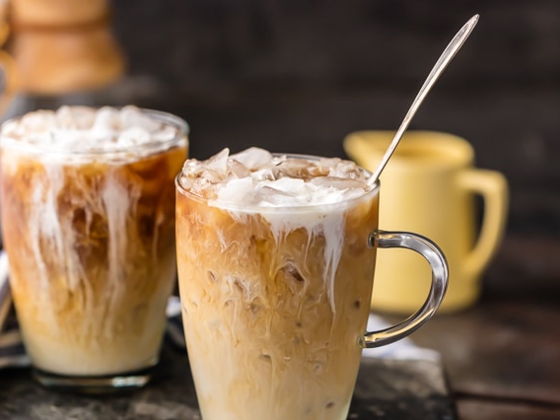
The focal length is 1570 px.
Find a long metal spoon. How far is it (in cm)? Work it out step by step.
Position in the image: (425, 91)
Edges: (368, 183), (476, 14)
Span in the image = √((476 - 368)² + (183 - 14)²) = 201 px
Actual span ≈ 8.2 cm
Depth = focal length × actual span / span in the image = 1570 × 8.2 / 201 = 64.0 cm
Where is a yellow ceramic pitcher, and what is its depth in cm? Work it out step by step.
Position in the image: (433, 214)
Edges: (417, 131), (449, 311)
Span in the image = √((449 - 417)² + (311 - 131)²) = 183 px
Actual span ≈ 11.2 cm
Depth = focal length × actual span / span in the image = 1570 × 11.2 / 183 = 96.1 cm
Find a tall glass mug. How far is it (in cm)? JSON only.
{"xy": [280, 299], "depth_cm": 64.8}
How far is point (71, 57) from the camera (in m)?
0.944
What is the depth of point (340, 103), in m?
1.143
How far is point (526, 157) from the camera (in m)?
1.169
